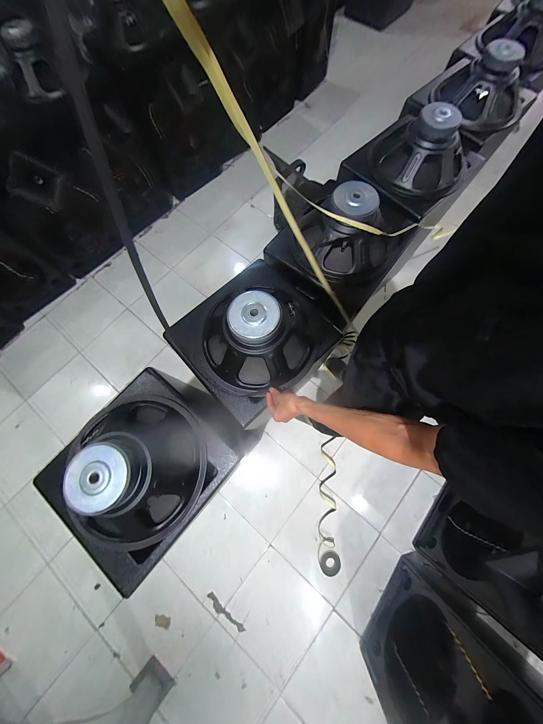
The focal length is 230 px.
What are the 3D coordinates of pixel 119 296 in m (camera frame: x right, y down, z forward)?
(-0.982, -0.423, 1.484)

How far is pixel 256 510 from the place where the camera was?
3.848 feet

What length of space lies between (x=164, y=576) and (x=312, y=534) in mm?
737

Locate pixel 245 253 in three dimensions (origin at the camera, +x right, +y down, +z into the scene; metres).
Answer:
(-0.180, -0.749, 1.594)

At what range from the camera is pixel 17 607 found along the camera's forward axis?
105.8 cm

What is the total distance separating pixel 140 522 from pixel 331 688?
1283mm

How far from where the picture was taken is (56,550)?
3.736 feet

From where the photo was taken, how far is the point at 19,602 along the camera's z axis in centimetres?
106.5

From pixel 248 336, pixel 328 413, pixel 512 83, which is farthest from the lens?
pixel 512 83

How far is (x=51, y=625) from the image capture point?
1047 millimetres

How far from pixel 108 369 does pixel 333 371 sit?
1.36 m

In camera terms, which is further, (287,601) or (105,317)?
(105,317)

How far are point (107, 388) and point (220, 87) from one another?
1567mm

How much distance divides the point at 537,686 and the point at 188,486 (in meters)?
1.48

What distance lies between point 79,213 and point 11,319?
2.419 feet

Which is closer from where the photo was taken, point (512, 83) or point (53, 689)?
point (512, 83)

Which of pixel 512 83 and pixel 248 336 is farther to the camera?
pixel 512 83

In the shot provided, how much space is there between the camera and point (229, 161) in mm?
1744

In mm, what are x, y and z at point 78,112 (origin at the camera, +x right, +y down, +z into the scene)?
(-848, -1099, 1015)

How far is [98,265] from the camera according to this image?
1.49m

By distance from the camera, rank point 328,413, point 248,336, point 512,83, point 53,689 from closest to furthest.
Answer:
1. point 328,413
2. point 248,336
3. point 512,83
4. point 53,689

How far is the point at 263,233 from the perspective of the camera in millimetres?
1637

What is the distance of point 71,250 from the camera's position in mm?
1363
